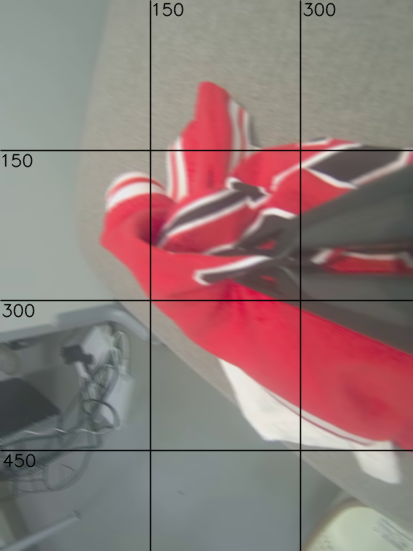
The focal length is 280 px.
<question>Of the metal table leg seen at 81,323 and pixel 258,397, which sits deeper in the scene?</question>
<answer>The metal table leg seen at 81,323</answer>
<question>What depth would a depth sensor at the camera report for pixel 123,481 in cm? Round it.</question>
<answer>104 centimetres</answer>
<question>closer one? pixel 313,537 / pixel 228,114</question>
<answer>Pixel 228,114</answer>
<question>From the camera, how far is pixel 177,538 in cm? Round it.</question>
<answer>88 centimetres</answer>
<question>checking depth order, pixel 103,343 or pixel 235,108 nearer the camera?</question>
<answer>Pixel 235,108</answer>
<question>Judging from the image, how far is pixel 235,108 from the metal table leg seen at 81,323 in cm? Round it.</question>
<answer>72 centimetres</answer>
